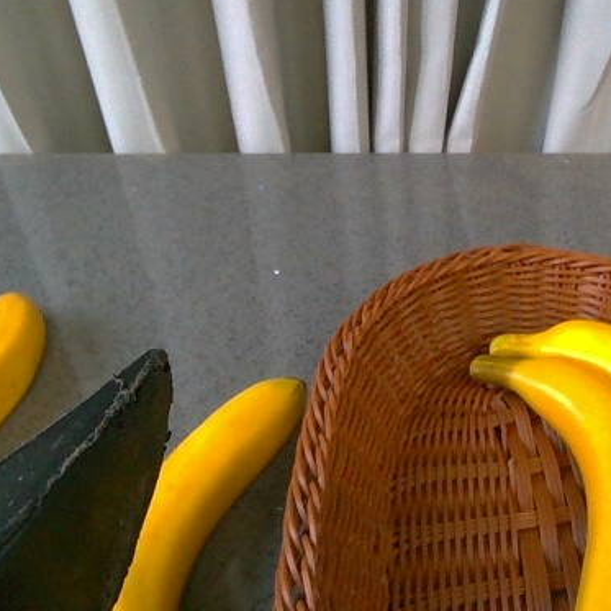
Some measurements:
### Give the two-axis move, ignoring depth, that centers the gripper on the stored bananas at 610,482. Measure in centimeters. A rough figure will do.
right by 9, down by 17

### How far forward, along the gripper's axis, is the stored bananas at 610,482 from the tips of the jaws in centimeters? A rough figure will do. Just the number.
12

